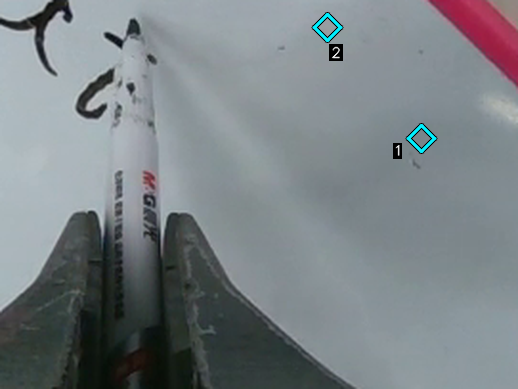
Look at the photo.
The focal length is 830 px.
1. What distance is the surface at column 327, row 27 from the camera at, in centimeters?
16.2 cm.
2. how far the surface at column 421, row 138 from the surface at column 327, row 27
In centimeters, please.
2.9 cm.
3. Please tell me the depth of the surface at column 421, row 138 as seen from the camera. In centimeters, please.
16.9 cm.
